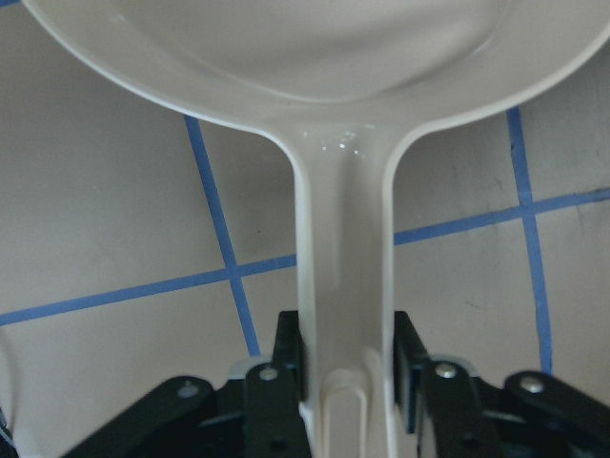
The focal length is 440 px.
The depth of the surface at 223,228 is 333 mm.
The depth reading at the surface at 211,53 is 188 mm.
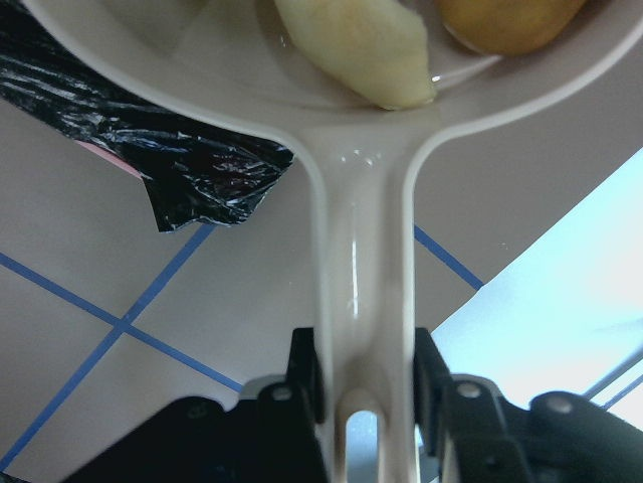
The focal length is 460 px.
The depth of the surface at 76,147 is 343 mm.
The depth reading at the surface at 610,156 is 404 mm.
